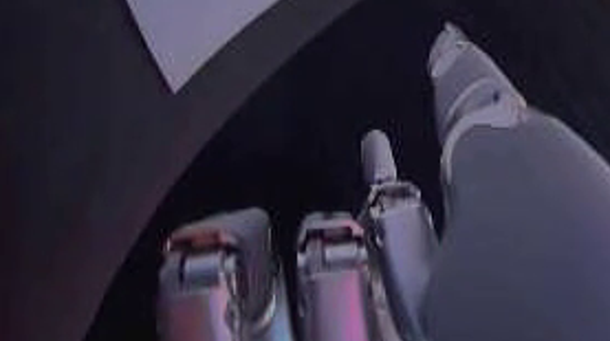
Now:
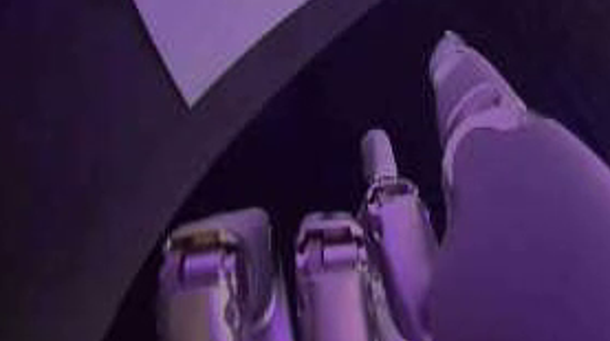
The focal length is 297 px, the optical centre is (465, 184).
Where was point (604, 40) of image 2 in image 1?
[597, 40]
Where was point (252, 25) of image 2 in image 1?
[239, 9]
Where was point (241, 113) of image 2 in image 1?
[227, 101]
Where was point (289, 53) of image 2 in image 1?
[278, 41]
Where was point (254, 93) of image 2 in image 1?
[241, 81]
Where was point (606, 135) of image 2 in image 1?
[598, 134]
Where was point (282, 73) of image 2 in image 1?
[271, 61]
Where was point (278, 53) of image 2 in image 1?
[267, 40]
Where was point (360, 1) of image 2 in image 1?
out of view
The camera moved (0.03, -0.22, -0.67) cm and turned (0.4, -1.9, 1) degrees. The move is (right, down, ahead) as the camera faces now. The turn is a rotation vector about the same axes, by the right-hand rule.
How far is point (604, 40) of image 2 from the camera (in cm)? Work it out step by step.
In image 1: (597, 40)
Lens distortion: too large to triangulate
Depth ≈ 119.7 cm
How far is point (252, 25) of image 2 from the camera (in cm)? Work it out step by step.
In image 1: (239, 9)
Lens distortion: too large to triangulate
Depth ≈ 18.2 cm
